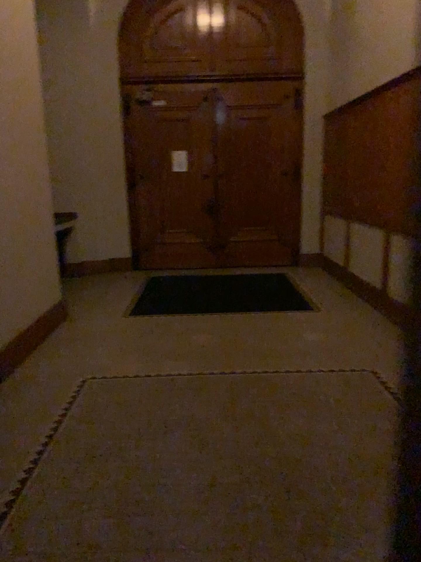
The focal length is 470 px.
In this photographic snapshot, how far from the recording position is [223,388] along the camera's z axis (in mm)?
3172

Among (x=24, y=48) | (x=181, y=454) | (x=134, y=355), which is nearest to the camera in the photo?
(x=181, y=454)

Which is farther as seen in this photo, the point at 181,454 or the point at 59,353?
the point at 59,353

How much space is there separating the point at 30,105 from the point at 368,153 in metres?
3.35

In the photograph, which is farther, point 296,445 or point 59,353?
point 59,353

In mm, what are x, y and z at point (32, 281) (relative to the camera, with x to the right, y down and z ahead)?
(-1646, 58, 4340)

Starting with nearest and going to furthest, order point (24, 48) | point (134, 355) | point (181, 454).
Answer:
point (181, 454) < point (134, 355) < point (24, 48)

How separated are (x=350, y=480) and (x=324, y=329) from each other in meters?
2.22

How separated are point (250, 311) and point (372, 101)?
243 centimetres

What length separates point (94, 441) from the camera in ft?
8.43

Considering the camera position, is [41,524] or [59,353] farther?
[59,353]

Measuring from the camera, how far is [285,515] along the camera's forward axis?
6.49ft

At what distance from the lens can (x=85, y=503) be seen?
208cm

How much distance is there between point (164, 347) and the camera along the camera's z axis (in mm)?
3990

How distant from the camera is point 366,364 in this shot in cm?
351

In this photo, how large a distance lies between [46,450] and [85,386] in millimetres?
769

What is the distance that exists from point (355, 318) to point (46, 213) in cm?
333

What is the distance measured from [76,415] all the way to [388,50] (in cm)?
409

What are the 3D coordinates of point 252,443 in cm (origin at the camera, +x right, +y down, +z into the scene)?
(23, 91, 252)

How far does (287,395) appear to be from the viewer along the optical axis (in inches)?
120

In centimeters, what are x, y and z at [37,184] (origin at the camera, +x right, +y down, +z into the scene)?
(-169, -89, 457)

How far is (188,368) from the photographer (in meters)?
3.52

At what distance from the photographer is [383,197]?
4.46 metres
